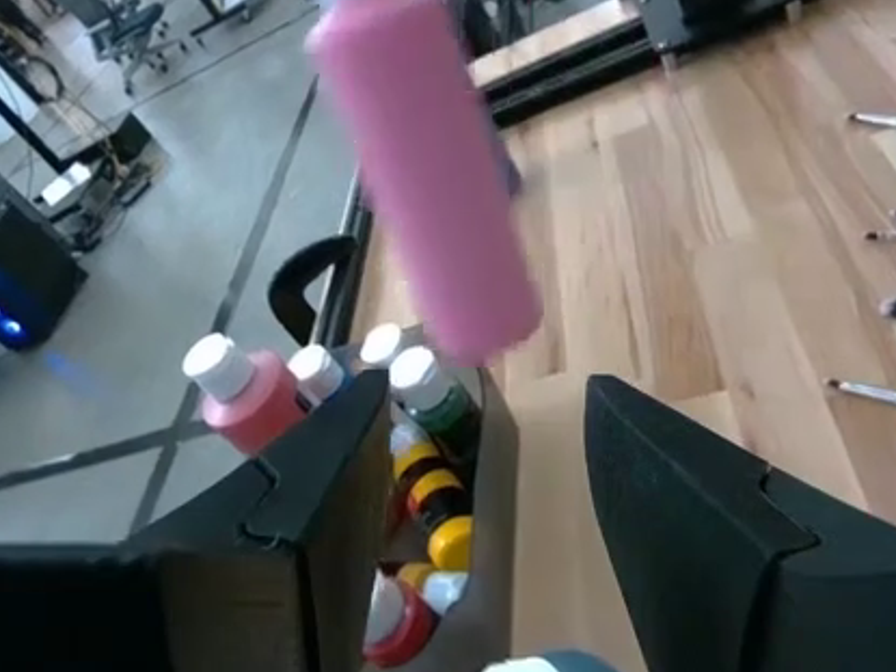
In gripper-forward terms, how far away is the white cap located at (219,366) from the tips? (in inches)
8.6 inches
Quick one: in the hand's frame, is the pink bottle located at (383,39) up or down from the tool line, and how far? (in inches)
up by 2.2 inches
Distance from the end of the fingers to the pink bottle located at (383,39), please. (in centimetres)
14.5 centimetres
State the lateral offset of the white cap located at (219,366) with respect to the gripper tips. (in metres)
left by 0.115 metres
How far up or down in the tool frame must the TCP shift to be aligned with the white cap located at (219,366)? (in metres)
down by 0.097 metres
